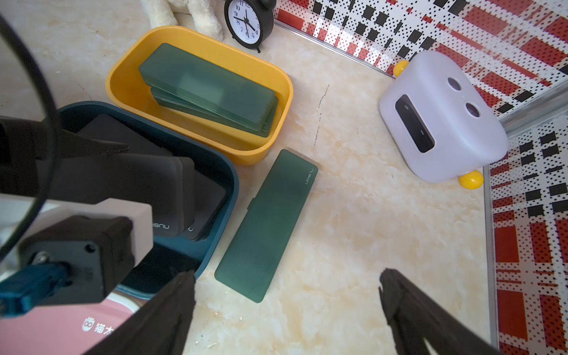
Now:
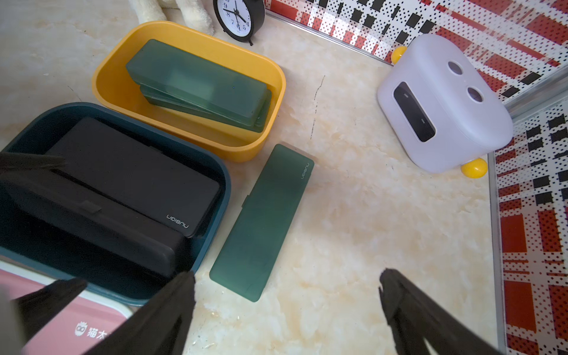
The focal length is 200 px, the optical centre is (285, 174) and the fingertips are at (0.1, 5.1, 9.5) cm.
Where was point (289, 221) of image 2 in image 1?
[293, 224]
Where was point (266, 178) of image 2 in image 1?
[271, 182]
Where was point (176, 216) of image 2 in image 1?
[182, 219]
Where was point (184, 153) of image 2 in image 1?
[194, 154]
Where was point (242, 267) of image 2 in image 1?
[246, 268]
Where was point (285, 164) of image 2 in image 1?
[290, 168]
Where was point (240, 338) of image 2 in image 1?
[242, 339]
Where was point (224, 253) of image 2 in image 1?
[229, 254]
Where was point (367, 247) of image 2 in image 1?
[367, 253]
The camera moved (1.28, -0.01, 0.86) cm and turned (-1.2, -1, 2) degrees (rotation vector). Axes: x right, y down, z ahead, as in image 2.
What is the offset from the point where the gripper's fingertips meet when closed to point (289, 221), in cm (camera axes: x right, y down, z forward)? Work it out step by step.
Match in image 1: (293, 224)
Lens distortion: small
Without the rotation = (293, 224) rotated by (1.2, 1, -2) degrees = (298, 219)
Shift in x = 298 - 289 = 9 px, too small to triangulate
Depth by eye ~ 28.3 cm
Right of the camera ~ 0.6 cm
Down from the camera ~ 6.2 cm
Offset = (right, down, depth) - fingertips = (0.6, 6.2, 28.3) - (0.1, 5.1, 9.5) = (0.5, 1.1, 18.8) cm
Would closing now pinch that exact spot? no
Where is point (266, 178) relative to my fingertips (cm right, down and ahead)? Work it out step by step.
Match in image 1: (271, 182)
Lens distortion: small
Without the rotation = (271, 182) rotated by (1.2, 1, -2) degrees = (275, 178)
Shift in x = 275 - 266 = 9 px, too small to triangulate
Depth by eye ~ 29.7 cm
Right of the camera = (x - centre x) * depth / focal length = (266 - 285) * 29.7 / 200 = -2.8 cm
Down from the camera = (y - centre y) * depth / focal length = (178 - 174) * 29.7 / 200 = 0.6 cm
Offset = (right, down, depth) - fingertips = (-2.8, 0.6, 29.7) - (0.1, 5.1, 9.5) = (-2.9, -4.5, 20.2) cm
Would closing now pinch that exact spot? no
